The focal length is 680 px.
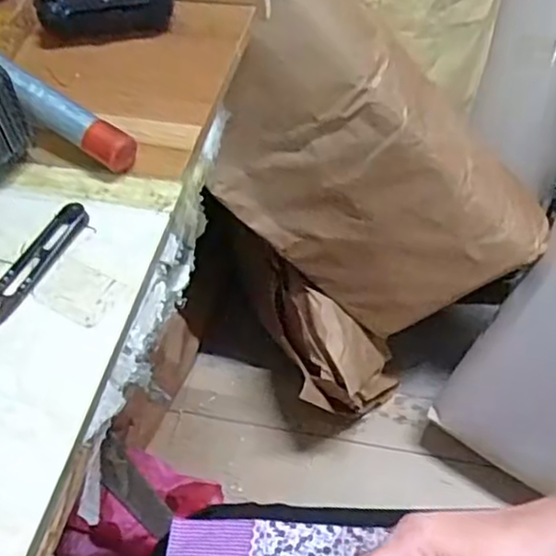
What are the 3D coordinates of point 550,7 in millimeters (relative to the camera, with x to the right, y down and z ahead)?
(368, -364, 931)

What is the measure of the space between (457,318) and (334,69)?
602mm

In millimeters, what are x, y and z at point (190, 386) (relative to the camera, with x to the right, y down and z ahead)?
(-146, 180, 1117)

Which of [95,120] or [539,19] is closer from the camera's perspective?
[95,120]

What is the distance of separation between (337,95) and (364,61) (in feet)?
0.151

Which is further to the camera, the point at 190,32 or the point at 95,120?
the point at 190,32

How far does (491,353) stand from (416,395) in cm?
20.5

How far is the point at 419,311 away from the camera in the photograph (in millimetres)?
930

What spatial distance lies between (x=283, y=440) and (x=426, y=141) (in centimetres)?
51.8

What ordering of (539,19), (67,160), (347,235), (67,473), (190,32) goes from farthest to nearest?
(539,19)
(347,235)
(190,32)
(67,160)
(67,473)

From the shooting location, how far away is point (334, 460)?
40.37 inches

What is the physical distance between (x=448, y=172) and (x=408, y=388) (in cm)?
41.7

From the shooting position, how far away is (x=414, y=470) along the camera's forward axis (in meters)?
1.012

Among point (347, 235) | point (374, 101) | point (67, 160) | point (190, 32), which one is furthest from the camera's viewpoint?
point (347, 235)

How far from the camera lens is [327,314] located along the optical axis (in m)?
0.910

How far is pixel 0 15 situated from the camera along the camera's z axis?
56.2 cm

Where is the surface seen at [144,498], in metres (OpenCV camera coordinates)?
(-0.117, 0.195, 0.589)

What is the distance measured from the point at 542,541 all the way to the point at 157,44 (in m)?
0.433

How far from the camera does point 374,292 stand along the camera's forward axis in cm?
90.5

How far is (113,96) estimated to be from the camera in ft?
1.661

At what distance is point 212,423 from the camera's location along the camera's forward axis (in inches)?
42.22

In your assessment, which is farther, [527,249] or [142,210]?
[527,249]

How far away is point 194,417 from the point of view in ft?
3.540
